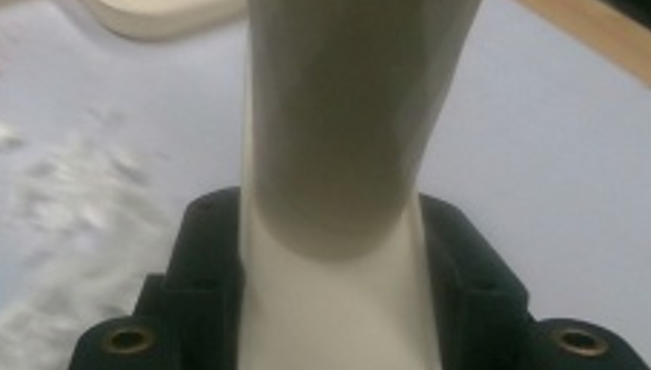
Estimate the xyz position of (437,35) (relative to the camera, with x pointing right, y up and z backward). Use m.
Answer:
(0.012, 0.017, -0.072)

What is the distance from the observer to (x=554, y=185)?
31.8cm

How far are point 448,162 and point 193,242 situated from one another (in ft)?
0.79

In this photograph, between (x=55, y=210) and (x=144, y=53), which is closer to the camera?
(x=55, y=210)

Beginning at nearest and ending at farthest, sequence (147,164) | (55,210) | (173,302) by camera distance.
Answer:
1. (173,302)
2. (55,210)
3. (147,164)

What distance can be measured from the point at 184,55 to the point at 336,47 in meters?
0.28

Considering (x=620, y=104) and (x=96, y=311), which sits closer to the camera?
(x=96, y=311)

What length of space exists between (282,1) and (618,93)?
0.36m

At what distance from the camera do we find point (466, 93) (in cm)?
35.4

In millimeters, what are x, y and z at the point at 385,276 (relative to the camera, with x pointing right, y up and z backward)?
(8, -13, -90)

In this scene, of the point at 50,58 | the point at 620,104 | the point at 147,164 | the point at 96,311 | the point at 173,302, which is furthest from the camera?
the point at 620,104

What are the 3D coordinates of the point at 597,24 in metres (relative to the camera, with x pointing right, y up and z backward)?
(0.189, 0.111, -0.461)

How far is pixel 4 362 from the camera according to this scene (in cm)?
20.4

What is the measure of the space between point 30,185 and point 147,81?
3.32 inches

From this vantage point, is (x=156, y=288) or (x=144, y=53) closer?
(x=156, y=288)

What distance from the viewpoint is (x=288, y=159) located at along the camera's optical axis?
0.09 meters

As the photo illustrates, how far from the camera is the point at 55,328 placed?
21.6 cm

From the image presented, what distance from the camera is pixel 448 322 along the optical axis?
84 mm

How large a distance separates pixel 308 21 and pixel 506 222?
243mm

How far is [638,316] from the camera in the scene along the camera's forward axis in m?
0.27

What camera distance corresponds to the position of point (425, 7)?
0.07 metres

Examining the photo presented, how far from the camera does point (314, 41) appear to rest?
7.2 cm

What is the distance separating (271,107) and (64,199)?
0.657 ft
